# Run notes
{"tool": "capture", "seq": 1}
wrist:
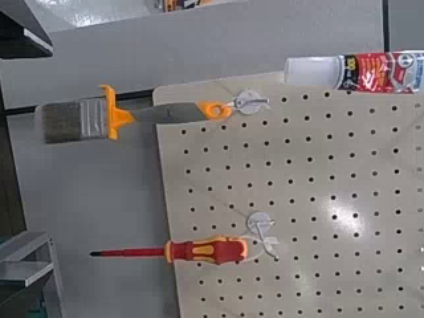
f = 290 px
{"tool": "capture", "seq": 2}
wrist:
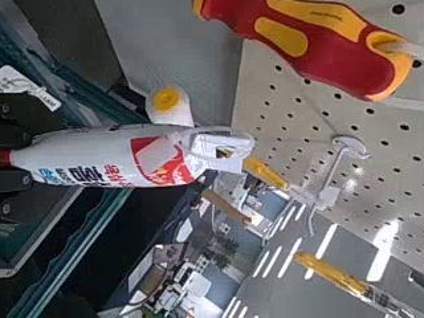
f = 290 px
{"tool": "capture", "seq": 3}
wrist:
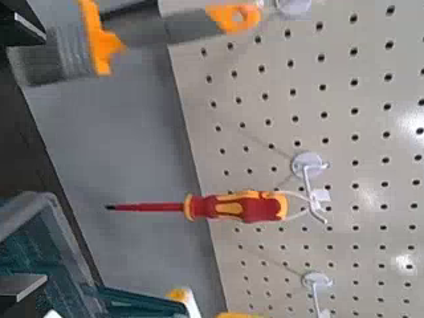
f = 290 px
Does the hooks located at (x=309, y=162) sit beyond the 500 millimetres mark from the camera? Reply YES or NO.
NO.
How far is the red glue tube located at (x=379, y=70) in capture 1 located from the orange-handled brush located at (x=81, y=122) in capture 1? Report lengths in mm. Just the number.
326
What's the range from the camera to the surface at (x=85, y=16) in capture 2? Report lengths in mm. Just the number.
422
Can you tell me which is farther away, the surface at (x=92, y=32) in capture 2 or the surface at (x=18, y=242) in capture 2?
surface at (x=18, y=242) in capture 2
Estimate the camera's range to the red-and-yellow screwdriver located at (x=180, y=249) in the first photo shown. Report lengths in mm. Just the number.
348
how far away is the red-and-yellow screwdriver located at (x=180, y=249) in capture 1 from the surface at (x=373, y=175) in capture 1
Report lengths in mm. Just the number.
285
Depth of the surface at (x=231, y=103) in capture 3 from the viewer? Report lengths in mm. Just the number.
327
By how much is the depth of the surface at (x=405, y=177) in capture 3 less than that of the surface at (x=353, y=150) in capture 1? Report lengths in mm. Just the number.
92
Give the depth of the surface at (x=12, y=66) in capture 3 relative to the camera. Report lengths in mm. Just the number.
269
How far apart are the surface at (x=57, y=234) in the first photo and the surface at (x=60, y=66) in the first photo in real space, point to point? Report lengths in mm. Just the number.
283
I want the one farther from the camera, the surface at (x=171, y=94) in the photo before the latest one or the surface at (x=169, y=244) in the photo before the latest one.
surface at (x=169, y=244) in the photo before the latest one
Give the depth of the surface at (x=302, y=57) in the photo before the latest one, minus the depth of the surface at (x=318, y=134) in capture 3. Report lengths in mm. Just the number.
-195
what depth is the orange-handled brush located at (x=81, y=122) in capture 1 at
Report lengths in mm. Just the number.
331
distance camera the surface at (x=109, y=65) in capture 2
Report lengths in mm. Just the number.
516
